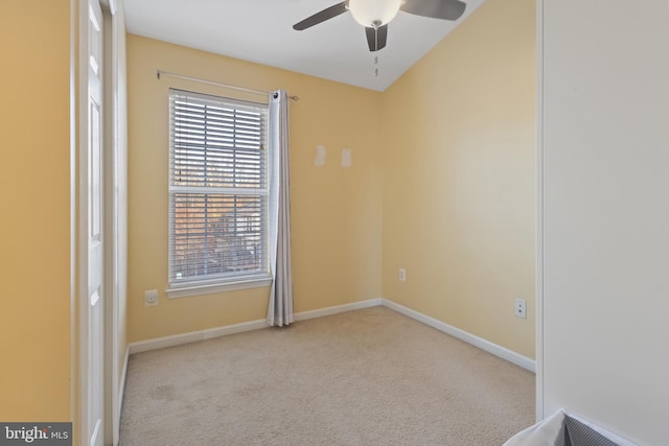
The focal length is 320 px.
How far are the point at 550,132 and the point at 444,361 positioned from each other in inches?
77.4

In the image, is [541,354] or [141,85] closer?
[541,354]

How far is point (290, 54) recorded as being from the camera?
2887mm

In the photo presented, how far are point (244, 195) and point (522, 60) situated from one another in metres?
2.46

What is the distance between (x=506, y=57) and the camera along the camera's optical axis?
7.94 ft

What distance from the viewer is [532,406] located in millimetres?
1811

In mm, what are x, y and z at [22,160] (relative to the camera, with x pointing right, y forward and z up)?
(-753, 773, 151)

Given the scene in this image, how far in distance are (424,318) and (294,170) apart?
194 cm

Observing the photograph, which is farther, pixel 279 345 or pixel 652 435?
pixel 279 345

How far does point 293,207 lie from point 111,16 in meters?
1.97

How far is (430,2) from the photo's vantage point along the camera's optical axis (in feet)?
5.97

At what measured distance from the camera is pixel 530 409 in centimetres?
178

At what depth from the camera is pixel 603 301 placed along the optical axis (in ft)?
2.63

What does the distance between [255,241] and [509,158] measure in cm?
226

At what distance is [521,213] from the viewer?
2340mm

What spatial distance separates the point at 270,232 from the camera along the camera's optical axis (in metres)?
3.02

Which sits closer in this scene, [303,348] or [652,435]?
[652,435]

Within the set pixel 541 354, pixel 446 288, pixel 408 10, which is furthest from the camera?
pixel 446 288

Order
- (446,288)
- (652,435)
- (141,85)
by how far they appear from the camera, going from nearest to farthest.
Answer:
(652,435) < (141,85) < (446,288)

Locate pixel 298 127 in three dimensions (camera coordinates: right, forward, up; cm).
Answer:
(-36, 316, 94)

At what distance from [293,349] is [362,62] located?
106 inches

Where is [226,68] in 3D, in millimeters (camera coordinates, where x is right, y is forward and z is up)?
(-953, 2820, 1363)

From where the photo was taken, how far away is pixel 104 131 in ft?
4.70
